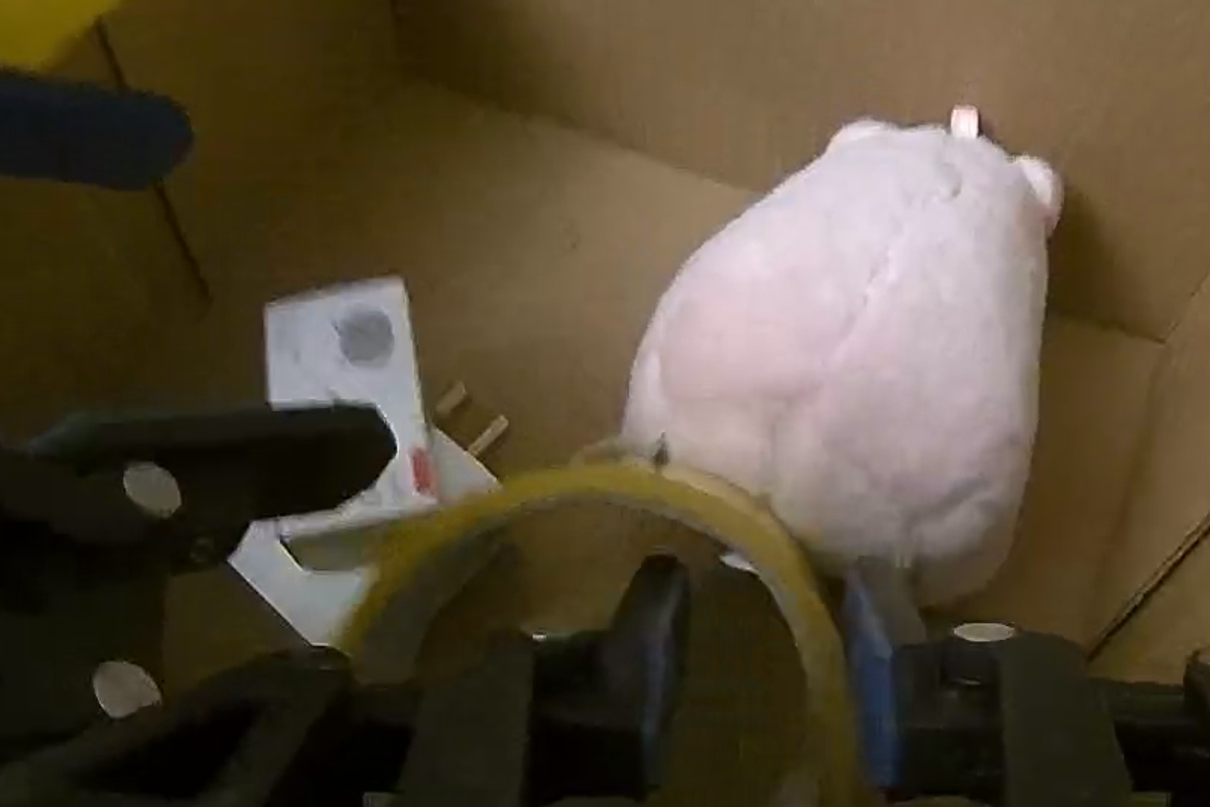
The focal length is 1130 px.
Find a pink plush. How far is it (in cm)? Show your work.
Position in the image: (858, 339)
Endpoints: (683, 263), (1039, 382)
Size in the image = sqrt((1039 - 683)^2 + (382 - 263)^2) = 375 px
True size ≈ 7.0 cm
Distance from the camera = focal length * true size / size in the image = 1130 * 7.0 / 375 = 21.1 cm
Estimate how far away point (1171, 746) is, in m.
0.08
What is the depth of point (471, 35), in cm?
30.1
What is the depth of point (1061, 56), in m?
0.23
